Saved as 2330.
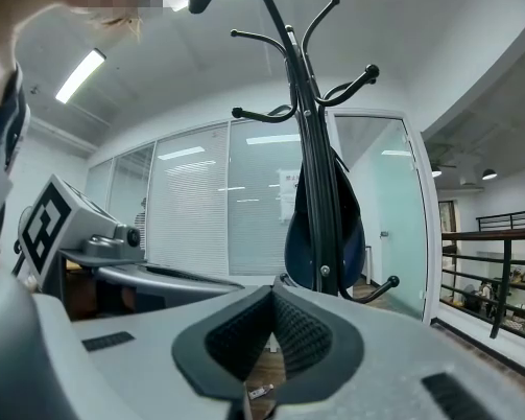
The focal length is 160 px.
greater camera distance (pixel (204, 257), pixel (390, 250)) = pixel (390, 250)
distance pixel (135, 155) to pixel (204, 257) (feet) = 6.5
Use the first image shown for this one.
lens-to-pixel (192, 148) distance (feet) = 5.6
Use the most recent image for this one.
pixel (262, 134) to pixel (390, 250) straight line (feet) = 7.3
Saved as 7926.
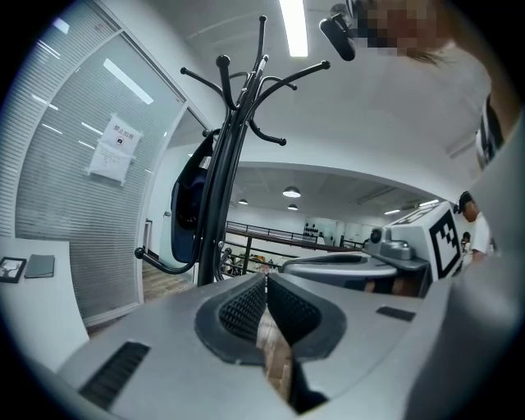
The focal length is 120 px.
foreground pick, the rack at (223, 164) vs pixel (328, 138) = rack at (223, 164)
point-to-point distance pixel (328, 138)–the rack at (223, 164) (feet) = 7.7
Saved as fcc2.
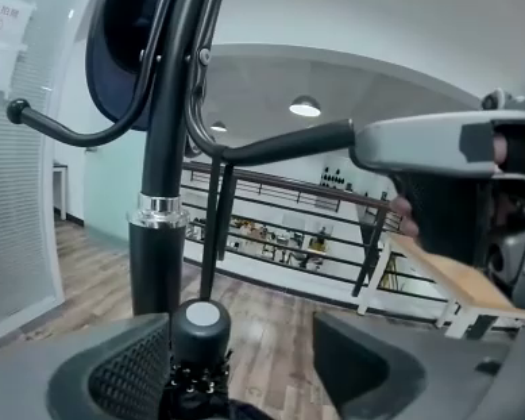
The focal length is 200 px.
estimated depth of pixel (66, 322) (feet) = 2.7
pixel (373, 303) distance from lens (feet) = 6.3
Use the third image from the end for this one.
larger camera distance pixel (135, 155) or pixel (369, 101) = pixel (135, 155)
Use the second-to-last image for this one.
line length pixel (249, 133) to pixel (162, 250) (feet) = 9.0
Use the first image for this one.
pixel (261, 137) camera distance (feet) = 5.0
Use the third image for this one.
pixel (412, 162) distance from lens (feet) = 0.3
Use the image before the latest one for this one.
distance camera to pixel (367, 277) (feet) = 0.3
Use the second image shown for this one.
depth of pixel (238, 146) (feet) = 0.7
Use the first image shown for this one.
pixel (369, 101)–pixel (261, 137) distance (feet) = 4.3
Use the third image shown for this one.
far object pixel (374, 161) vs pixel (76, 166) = pixel (76, 166)
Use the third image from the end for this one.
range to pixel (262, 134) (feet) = 5.0
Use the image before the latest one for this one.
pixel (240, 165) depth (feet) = 7.2
